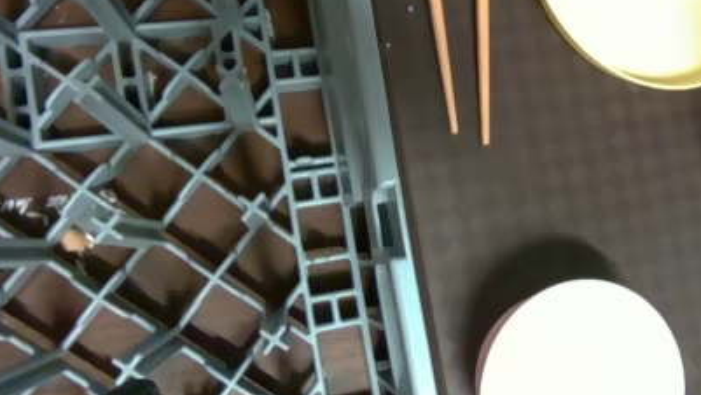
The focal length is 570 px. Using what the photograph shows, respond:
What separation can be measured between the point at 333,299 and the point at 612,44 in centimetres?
24.1

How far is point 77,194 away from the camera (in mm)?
290

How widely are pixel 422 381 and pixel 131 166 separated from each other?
18.8 centimetres

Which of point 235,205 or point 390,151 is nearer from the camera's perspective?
point 390,151

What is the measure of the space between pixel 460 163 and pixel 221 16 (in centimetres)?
15.1

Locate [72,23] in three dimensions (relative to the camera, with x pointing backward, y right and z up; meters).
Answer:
(-0.312, -0.138, 0.088)

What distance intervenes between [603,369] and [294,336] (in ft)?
0.600

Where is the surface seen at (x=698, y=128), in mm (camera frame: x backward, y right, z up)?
(-354, 234, 47)

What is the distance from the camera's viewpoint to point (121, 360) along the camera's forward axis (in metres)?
0.279

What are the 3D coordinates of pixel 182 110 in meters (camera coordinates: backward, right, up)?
(-0.313, -0.086, 0.045)

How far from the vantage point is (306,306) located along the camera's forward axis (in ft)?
0.988

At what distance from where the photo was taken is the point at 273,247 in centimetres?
31.3

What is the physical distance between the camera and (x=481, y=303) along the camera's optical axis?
0.327 m

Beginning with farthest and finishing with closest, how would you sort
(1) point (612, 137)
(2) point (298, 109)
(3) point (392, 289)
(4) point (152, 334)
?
(1) point (612, 137)
(2) point (298, 109)
(4) point (152, 334)
(3) point (392, 289)

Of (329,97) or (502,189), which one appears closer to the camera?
(329,97)

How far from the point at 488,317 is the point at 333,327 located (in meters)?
0.093

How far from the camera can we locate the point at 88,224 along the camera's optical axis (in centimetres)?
30.6

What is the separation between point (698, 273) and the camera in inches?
13.51

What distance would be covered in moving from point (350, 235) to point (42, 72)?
0.562ft

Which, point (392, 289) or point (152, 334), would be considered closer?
point (392, 289)

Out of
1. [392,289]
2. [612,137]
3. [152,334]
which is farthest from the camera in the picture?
[612,137]

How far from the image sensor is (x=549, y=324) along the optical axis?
31.1 cm

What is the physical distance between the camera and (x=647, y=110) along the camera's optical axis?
351mm
